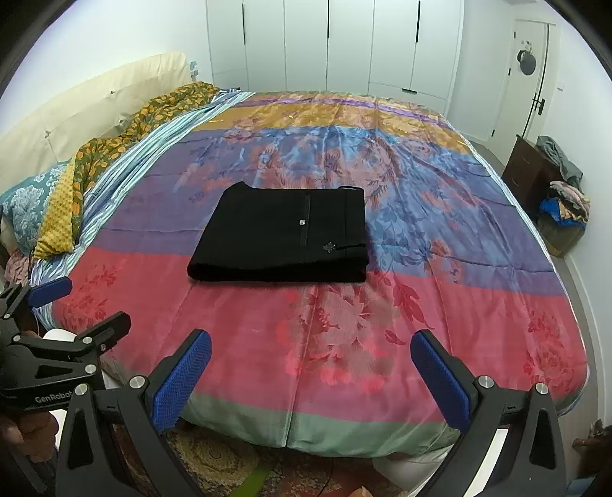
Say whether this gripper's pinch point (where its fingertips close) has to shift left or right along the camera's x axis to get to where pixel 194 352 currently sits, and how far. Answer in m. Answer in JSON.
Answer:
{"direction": "left", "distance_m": 0.055}

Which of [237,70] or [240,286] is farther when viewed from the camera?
[237,70]

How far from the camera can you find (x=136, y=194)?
57.0cm

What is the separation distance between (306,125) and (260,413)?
956mm

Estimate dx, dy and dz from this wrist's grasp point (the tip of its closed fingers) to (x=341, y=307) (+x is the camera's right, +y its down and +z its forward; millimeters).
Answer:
(48, 32, 224)

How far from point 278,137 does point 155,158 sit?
1.593 ft

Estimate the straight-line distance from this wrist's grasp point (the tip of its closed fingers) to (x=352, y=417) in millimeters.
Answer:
194

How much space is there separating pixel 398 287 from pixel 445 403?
31.4 centimetres

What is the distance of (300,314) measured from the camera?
13.62 inches

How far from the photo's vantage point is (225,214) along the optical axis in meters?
0.440

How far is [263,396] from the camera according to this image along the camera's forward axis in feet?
0.854

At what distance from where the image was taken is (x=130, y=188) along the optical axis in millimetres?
593

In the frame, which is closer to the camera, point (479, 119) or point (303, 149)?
point (303, 149)

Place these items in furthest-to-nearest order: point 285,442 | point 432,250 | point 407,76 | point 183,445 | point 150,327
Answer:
point 407,76
point 183,445
point 432,250
point 150,327
point 285,442

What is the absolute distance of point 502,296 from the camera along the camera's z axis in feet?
1.125

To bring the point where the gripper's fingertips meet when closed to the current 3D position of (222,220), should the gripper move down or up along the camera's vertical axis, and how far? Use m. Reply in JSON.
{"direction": "up", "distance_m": 0.118}

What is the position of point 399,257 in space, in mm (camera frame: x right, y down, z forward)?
(166, -10, 413)

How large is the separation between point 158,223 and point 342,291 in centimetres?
46.4

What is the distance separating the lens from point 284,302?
0.361 meters

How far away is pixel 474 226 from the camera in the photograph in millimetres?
462

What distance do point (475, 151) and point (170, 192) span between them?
1.234 meters

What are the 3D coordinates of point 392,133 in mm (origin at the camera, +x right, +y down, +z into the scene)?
(328, -513, 790)

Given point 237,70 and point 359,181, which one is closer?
point 359,181

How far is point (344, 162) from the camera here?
625 millimetres

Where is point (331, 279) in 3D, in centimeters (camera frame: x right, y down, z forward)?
(3.7, 2.7, 38.5)

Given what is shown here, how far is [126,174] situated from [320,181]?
0.712 m

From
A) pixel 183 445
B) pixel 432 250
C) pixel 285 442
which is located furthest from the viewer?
pixel 183 445
